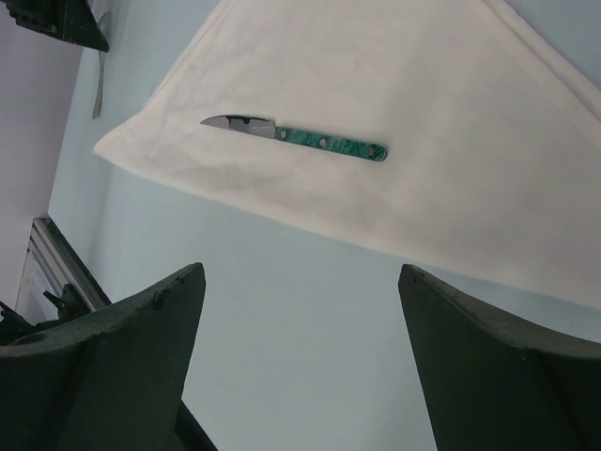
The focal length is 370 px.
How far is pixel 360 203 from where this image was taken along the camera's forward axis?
300 millimetres

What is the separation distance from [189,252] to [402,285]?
338 mm

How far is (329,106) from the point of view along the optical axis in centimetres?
32.0

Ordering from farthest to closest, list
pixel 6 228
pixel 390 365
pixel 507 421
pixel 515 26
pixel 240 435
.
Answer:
pixel 6 228
pixel 240 435
pixel 390 365
pixel 515 26
pixel 507 421

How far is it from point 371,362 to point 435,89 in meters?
0.213

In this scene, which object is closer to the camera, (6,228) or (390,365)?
(390,365)

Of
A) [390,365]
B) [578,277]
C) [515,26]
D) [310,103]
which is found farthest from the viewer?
[310,103]

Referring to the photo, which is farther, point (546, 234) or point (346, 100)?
point (346, 100)

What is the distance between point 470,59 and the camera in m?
0.250

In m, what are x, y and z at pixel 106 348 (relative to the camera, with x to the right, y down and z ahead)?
(-0.042, 0.025, 0.076)

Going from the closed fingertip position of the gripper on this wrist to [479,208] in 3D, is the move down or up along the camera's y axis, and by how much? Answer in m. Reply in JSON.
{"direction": "up", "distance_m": 0.030}

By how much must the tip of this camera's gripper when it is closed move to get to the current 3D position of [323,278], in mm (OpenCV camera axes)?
(18, 27, 173)

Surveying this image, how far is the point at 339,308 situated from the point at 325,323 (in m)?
0.021

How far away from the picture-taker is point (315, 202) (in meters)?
0.326

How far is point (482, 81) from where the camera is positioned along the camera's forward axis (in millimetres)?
246

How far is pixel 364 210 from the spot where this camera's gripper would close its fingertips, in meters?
0.159

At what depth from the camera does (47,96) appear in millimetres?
656

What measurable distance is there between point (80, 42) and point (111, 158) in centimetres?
17.3

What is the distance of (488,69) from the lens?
244mm

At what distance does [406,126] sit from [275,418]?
0.953 feet

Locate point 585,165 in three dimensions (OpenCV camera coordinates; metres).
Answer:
(0.163, -0.036, 0.211)

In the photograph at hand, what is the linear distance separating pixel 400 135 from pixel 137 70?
1.380 feet

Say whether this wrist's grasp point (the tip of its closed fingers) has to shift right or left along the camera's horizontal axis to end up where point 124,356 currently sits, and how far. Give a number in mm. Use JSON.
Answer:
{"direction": "left", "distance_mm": 40}

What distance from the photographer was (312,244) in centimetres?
33.0

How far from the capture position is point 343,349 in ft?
1.013

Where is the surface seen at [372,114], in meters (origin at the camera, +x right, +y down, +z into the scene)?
(0.054, -0.091, 0.295)
